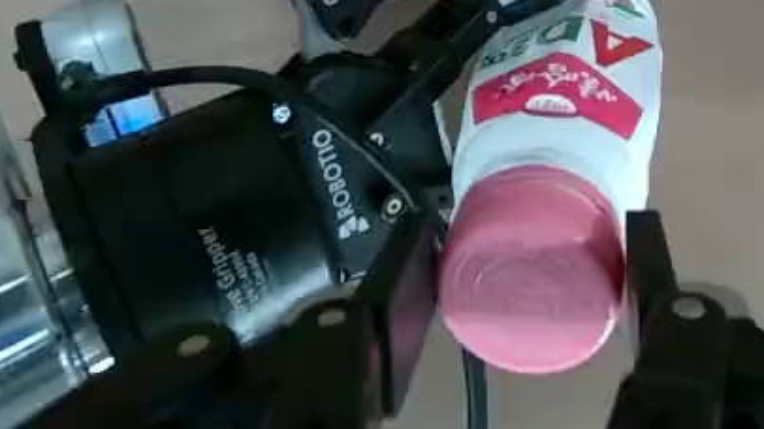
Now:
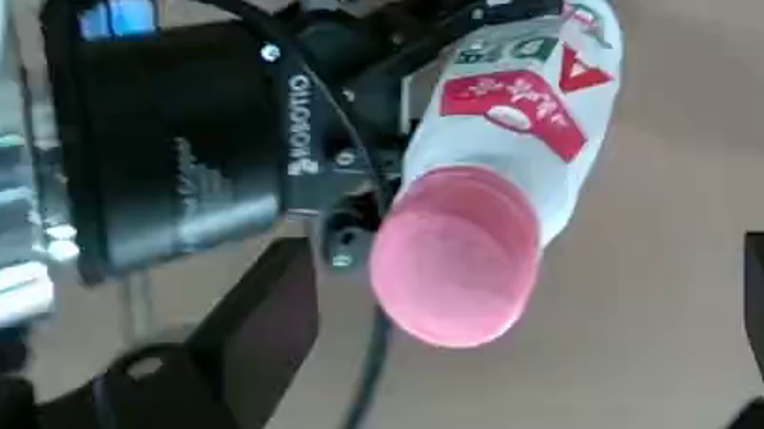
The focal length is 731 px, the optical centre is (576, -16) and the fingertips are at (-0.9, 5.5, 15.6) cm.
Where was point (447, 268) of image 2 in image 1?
[521, 281]
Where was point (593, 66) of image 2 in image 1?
[629, 36]
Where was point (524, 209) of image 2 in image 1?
[591, 196]
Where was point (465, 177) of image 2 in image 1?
[518, 178]
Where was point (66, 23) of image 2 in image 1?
[62, 141]
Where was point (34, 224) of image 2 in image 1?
[68, 368]
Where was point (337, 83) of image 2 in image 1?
[361, 128]
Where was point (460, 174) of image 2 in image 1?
[511, 176]
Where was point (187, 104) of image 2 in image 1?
[205, 191]
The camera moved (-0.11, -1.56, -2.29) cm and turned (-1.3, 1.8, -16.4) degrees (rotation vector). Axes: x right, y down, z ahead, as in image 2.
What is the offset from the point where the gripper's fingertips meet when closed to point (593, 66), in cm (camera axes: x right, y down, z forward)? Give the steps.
Match in image 1: (629, 36)
Lens distortion: small
Corrected for the turn = (629, 36) rotated by (1.3, -1.8, 16.4) degrees = (592, 29)
Disparity in y = 29 - 66 = -37 px
Pixels from centre = 29 - (-16) = 45 px
Depth = (focal length · move down - pixels from centre · move ahead) / disparity = (731 · (-1.56) - 45 · (-2.29)) / (-37) = (-1140.36 - (-103.05)) / (-37) = -1037.31 / (-37) = 28.0 cm
Right of the camera = (x - centre x) · depth / focal length = (593 - 576) · 28.0 / 731 = 0.7 cm
Down from the camera = (y - centre y) · depth / focal length = (66 - (-16)) · 28.0 / 731 = 3.1 cm
Offset = (right, down, depth) - fingertips = (0.7, 3.1, 28.0) - (-0.9, 5.5, 15.6) = (1.6, -2.4, 12.4) cm
Would closing now pinch that exact spot? no
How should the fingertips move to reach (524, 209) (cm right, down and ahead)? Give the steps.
Match in image 1: (591, 196)
Lens distortion: small
Corrected for the turn = (591, 196) rotated by (1.3, -1.8, 16.4) degrees = (511, 171)
Disparity in y = 171 - 209 = -38 px
Pixels from centre = 171 - (-16) = 187 px
Depth = (focal length · move down - pixels from centre · move ahead) / disparity = (731 · (-1.56) - 187 · (-2.29)) / (-38) = (-1140.36 - (-428.23)) / (-38) = -712.13 / (-38) = 18.7 cm
Right of the camera = (x - centre x) · depth / focal length = (524 - 576) · 18.7 / 731 = -1.3 cm
Down from the camera = (y - centre y) · depth / focal length = (209 - (-16)) · 18.7 / 731 = 5.8 cm
Offset = (right, down, depth) - fingertips = (-1.3, 5.8, 18.7) - (-0.9, 5.5, 15.6) = (-0.4, 0.3, 3.1) cm
Would closing now pinch that exact spot? no
